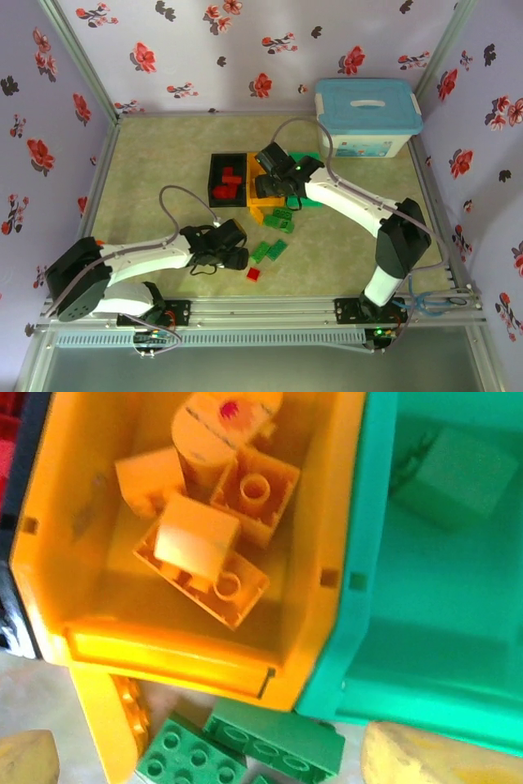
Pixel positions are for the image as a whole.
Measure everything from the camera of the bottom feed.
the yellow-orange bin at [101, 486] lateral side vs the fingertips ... Left.
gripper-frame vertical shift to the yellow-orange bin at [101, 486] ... Up: 3 cm.
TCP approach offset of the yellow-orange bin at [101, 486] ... 14 cm.
